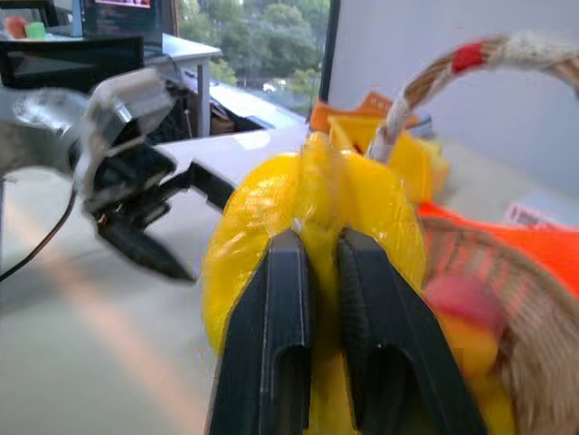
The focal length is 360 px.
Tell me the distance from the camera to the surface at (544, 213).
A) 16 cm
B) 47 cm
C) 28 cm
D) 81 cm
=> B) 47 cm
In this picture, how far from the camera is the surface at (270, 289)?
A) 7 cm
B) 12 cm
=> A) 7 cm
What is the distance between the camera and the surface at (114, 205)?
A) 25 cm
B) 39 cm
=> A) 25 cm
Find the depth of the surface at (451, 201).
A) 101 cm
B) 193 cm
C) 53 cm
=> C) 53 cm
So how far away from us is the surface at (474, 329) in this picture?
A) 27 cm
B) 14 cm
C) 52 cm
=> A) 27 cm
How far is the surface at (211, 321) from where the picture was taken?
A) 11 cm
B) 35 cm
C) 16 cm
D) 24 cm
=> A) 11 cm
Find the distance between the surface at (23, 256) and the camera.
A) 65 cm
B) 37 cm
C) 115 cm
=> B) 37 cm
